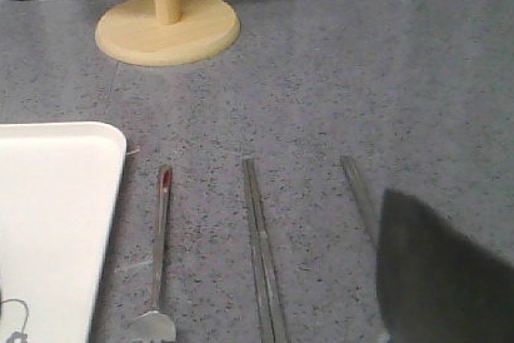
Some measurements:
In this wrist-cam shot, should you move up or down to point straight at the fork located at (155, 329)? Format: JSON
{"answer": "down"}

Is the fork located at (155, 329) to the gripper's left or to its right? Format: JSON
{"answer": "left"}

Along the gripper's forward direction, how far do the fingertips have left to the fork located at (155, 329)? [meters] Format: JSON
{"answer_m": 0.168}

